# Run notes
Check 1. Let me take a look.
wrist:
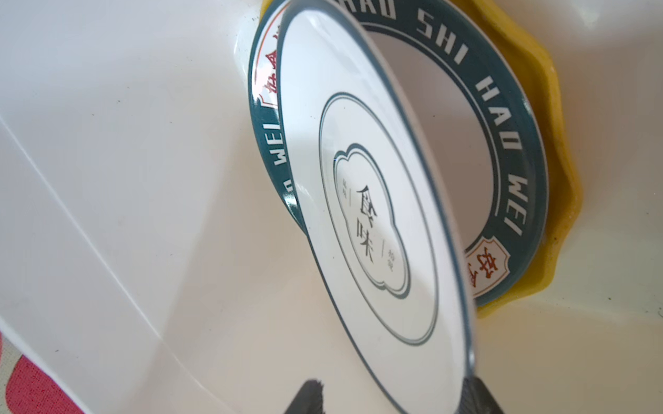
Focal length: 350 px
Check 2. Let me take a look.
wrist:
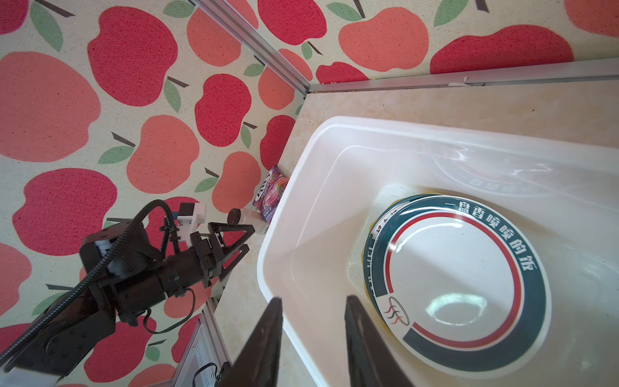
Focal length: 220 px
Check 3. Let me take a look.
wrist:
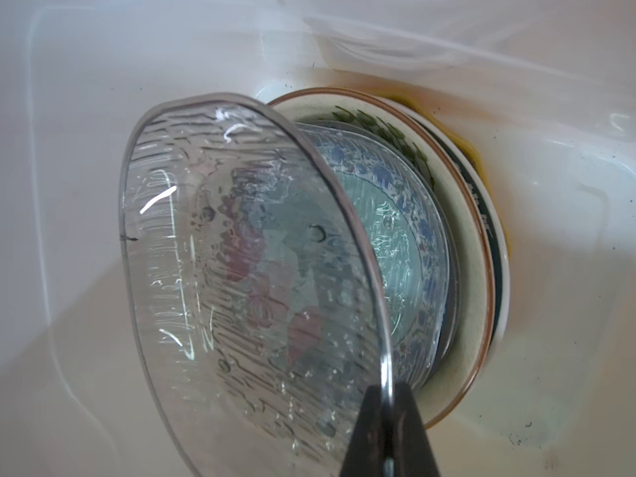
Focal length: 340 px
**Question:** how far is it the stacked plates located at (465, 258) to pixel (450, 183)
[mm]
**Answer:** 31 mm.

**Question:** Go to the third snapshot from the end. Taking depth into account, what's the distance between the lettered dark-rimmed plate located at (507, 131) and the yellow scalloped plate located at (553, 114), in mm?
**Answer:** 19 mm.

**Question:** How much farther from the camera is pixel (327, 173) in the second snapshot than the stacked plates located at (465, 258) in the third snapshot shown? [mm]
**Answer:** 180 mm.

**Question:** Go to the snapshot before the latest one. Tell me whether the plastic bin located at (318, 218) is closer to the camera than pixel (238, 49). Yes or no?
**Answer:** Yes.

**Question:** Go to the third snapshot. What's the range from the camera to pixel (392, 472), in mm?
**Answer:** 73 mm.

